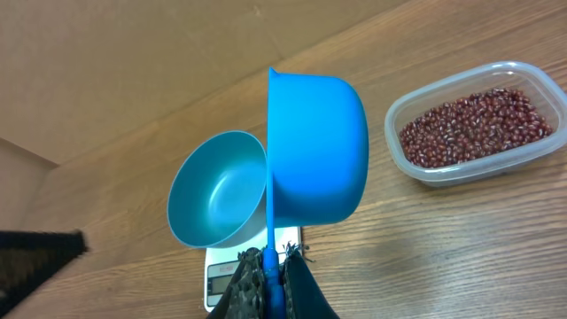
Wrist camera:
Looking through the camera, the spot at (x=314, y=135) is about 118 millimeters away.
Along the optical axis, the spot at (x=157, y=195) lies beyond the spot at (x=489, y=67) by 283 millimeters.
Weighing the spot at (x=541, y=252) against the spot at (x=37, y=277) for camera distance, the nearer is the spot at (x=37, y=277).
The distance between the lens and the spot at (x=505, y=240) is 294 millimeters.
